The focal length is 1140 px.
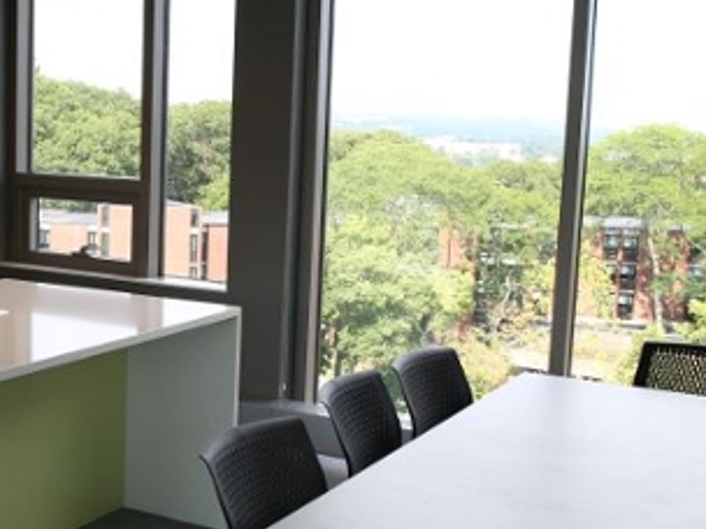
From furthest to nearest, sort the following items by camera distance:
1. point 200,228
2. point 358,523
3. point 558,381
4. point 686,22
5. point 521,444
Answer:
point 200,228
point 686,22
point 558,381
point 521,444
point 358,523

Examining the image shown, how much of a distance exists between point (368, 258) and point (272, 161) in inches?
26.3

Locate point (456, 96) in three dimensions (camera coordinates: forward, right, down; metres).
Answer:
(5.47, 0.47, -0.79)

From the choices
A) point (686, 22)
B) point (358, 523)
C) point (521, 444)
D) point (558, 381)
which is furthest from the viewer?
point (686, 22)

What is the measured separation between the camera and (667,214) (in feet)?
16.9

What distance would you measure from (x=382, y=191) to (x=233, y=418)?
1.61m

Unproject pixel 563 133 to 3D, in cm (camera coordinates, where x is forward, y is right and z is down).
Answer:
(525, 91, -58)

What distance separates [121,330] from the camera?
387 cm

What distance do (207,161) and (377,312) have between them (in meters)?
1.19

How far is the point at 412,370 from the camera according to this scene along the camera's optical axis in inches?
147

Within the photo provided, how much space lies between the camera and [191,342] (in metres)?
4.48

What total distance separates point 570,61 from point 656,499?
9.23 feet

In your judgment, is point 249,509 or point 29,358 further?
point 29,358

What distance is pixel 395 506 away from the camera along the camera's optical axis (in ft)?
8.51

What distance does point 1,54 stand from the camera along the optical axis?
6314 millimetres

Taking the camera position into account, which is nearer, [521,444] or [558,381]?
[521,444]

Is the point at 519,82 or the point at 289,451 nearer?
the point at 289,451

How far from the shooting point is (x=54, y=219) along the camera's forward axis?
20.9ft

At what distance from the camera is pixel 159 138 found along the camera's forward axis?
5.99 meters

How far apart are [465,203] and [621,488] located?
274cm

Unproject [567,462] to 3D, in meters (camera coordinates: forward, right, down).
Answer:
(3.05, 0.55, 0.52)

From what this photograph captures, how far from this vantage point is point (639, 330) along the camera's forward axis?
5.21m

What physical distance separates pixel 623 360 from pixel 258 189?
187 cm
